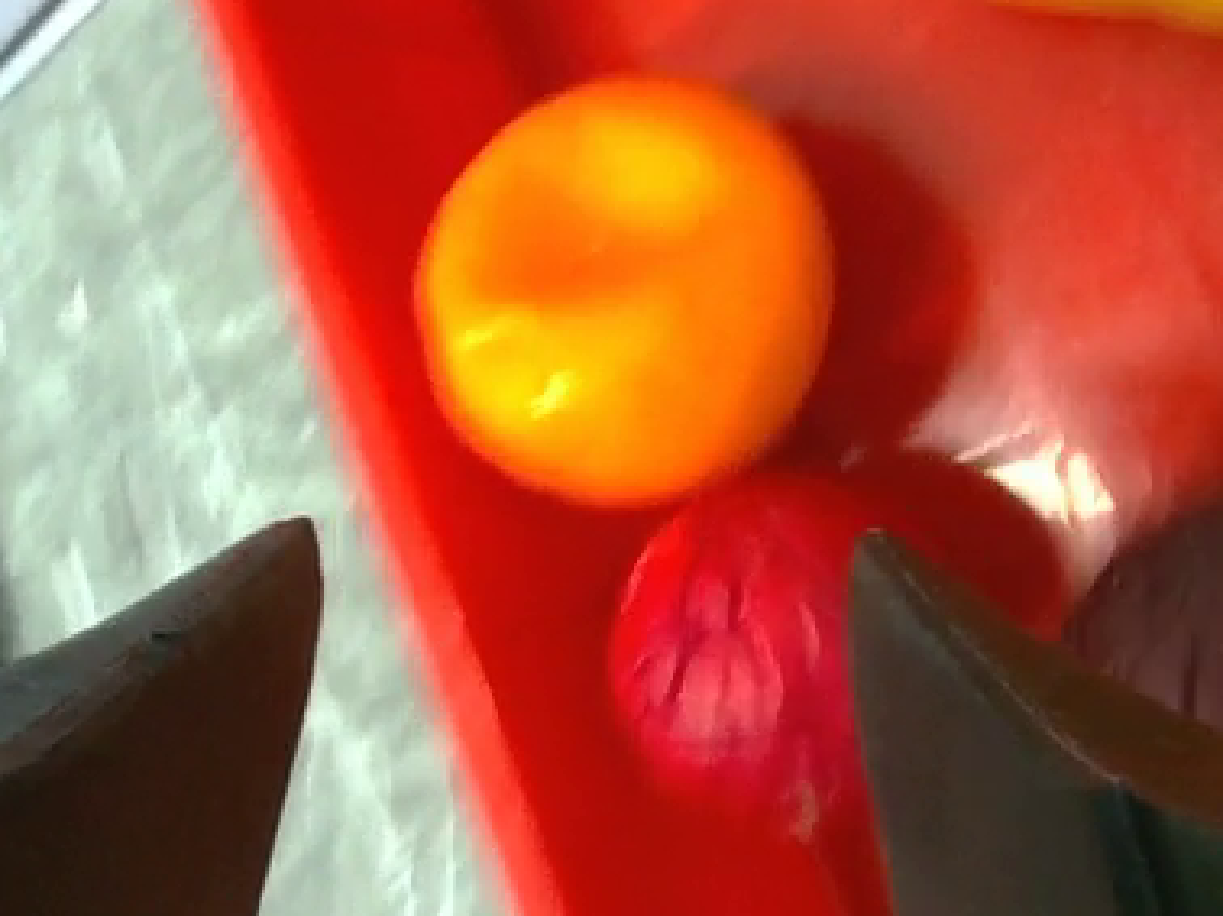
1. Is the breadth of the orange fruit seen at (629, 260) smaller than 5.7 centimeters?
No.
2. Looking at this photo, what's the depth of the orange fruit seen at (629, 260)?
About 23.1 centimeters from the camera.
